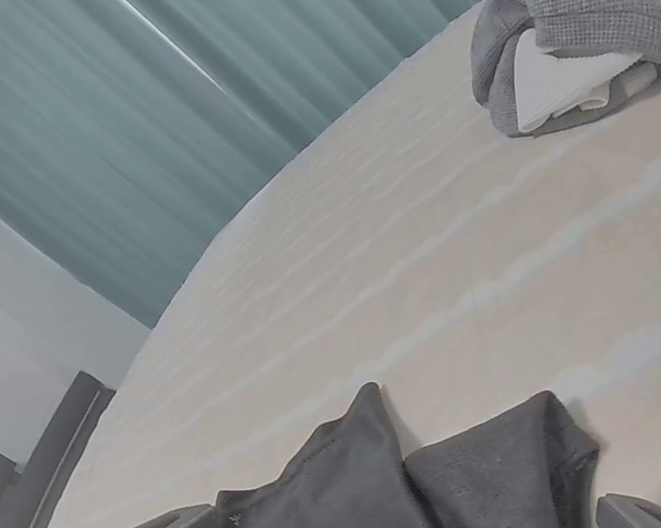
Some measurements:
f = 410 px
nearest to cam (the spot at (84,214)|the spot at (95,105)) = spot at (95,105)
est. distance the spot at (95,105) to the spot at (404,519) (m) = 2.1
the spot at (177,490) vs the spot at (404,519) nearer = spot at (404,519)
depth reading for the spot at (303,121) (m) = 1.6
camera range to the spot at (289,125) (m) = 1.7
